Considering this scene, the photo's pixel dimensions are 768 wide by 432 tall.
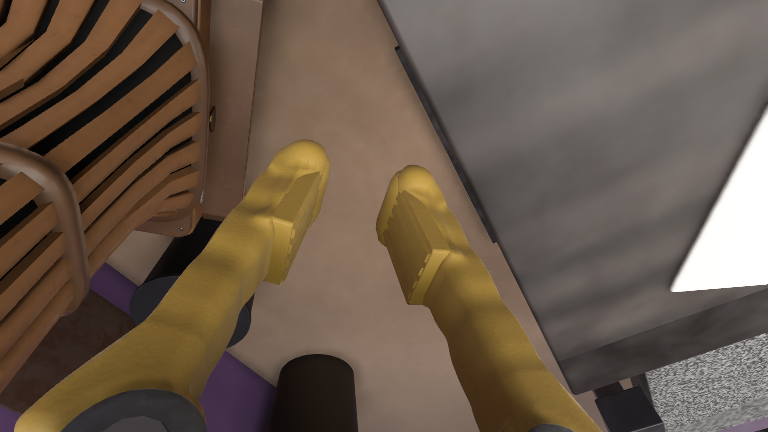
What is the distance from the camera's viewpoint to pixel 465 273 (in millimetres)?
101

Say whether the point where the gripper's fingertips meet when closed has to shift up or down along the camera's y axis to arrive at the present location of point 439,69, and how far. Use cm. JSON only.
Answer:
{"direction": "up", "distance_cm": 3.1}

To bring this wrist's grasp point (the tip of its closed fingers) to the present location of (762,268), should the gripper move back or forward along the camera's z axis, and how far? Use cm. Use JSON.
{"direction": "forward", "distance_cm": 2.3}

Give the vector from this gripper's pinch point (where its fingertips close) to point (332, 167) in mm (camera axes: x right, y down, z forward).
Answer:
(-120, -114, 861)

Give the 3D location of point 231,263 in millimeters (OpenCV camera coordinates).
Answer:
(-31, 10, 81)

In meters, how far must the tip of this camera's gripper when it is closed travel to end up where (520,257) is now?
0.068

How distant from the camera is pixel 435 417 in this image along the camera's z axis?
1.749 meters

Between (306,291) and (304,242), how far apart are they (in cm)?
19.8

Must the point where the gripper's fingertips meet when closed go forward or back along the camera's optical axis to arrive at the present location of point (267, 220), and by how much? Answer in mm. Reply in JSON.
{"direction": "back", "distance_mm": 42}

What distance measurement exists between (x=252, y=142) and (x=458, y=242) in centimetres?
91.3

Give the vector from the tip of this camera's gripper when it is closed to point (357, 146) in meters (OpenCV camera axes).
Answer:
(-0.055, -0.162, 0.832)

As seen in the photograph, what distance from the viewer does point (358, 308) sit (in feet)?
4.279

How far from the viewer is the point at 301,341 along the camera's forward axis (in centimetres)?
138.2

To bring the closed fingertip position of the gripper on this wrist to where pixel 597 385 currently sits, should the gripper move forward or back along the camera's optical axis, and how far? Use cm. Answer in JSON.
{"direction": "forward", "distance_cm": 7.1}

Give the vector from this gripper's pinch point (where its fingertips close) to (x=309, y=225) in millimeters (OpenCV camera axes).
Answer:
(-14, 12, -8)

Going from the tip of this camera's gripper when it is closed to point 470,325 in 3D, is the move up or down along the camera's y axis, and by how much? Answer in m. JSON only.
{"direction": "down", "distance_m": 0.034}

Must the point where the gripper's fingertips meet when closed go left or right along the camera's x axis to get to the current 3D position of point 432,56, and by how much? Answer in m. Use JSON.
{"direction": "right", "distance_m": 0.023}

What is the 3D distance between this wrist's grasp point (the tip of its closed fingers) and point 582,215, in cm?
8.1

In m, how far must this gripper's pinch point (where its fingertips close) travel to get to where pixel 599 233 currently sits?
0.091

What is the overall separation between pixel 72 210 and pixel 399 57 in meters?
0.629
